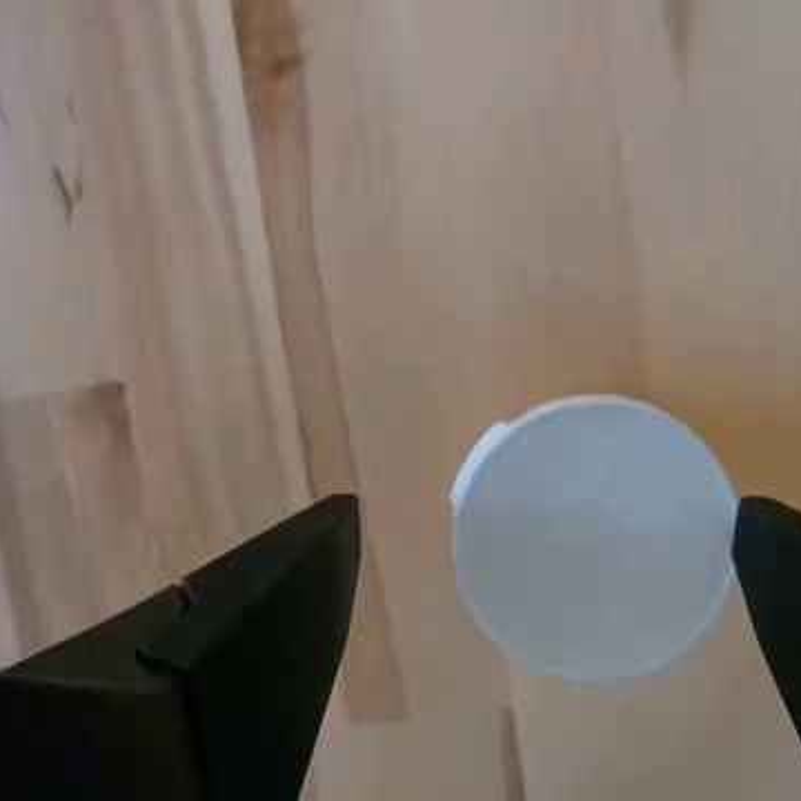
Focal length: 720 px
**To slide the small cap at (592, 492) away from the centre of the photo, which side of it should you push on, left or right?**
Left

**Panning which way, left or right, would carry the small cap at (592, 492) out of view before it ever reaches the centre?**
Left

